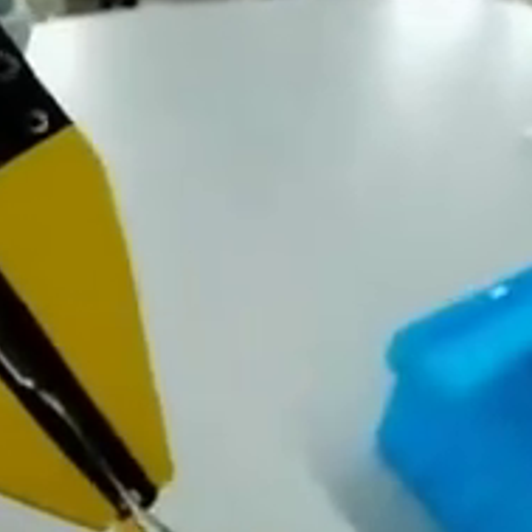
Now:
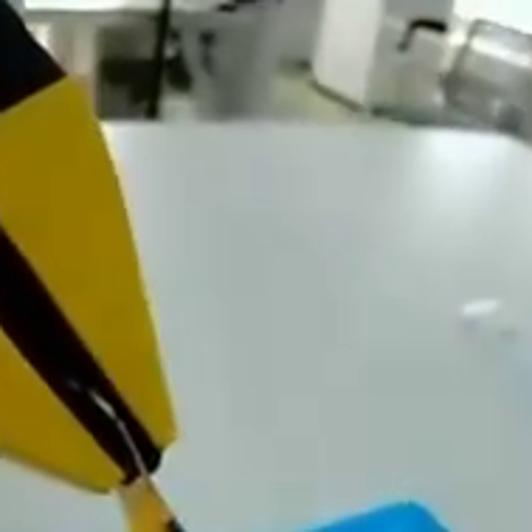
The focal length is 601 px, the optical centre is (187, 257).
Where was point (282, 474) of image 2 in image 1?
[426, 271]
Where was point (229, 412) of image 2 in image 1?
[361, 227]
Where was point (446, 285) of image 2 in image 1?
[493, 116]
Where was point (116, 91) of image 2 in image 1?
out of view
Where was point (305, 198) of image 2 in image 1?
[344, 54]
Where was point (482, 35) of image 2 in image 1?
out of view
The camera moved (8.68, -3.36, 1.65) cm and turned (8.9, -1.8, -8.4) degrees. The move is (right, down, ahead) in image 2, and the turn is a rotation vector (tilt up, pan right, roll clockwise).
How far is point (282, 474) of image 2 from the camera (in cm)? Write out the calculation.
Same point in image 1: (426, 271)
Lens distortion: too large to triangulate
Depth ≈ 28.4 cm
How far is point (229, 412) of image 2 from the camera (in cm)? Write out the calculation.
Same point in image 1: (361, 227)
Lens distortion: too large to triangulate
Depth ≈ 31.8 cm
